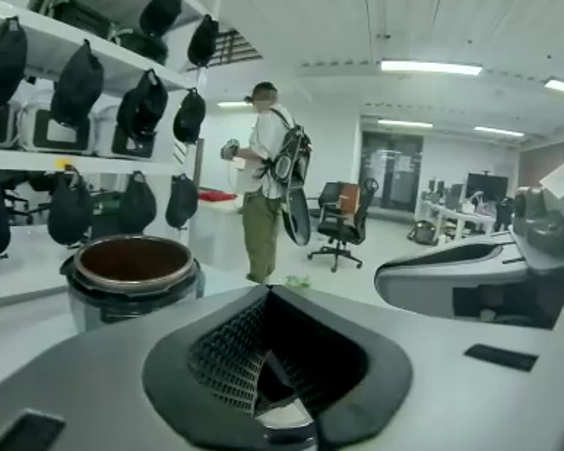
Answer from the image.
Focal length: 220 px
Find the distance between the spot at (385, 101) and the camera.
about 3.91 m
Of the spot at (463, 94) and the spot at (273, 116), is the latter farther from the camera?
nope
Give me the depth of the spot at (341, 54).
about 2.57 m
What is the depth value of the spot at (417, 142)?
about 4.61 m
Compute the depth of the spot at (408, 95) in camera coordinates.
about 3.44 m
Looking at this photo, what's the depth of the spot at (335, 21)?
about 1.83 m
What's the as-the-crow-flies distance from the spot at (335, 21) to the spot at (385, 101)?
about 2.60 m
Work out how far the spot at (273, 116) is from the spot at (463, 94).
about 3.81 m
